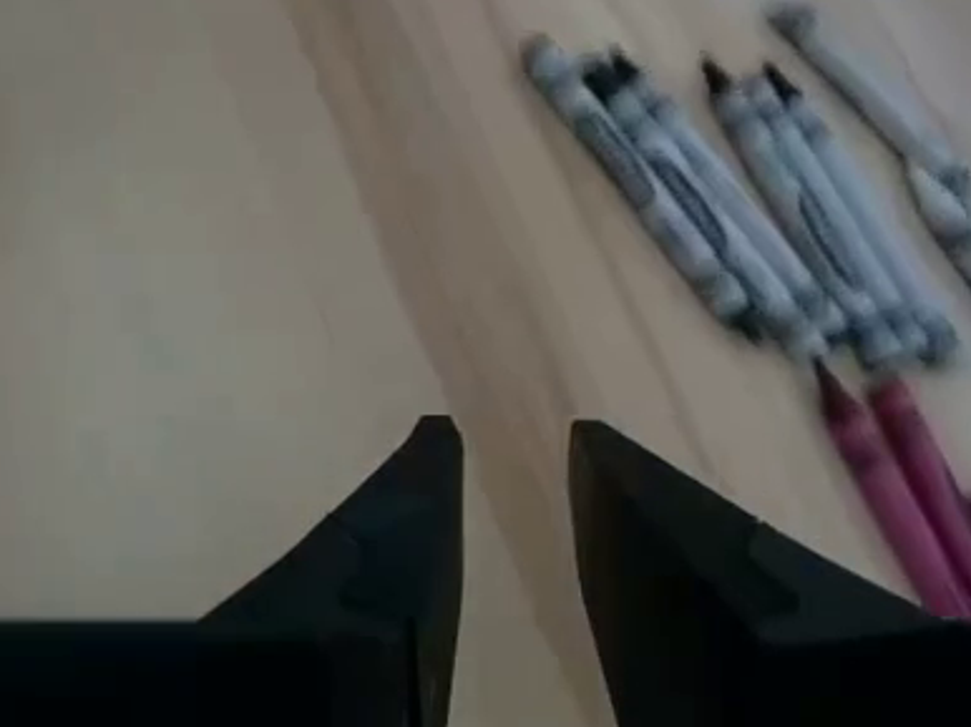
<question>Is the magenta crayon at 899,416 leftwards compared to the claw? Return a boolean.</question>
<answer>false</answer>
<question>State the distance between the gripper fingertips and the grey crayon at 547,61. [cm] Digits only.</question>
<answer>12.4</answer>
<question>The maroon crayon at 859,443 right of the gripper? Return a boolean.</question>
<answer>true</answer>
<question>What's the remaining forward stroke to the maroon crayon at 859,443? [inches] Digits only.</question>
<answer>2.7</answer>
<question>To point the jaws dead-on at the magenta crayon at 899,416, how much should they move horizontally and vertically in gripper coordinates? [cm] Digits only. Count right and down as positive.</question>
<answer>9.5, 3.5</answer>
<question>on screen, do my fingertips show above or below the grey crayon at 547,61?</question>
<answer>below</answer>
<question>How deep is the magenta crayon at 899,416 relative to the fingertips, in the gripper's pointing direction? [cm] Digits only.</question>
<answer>7.5</answer>
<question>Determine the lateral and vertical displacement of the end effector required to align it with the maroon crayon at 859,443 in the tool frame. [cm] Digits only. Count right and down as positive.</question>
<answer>8.3, 3.9</answer>
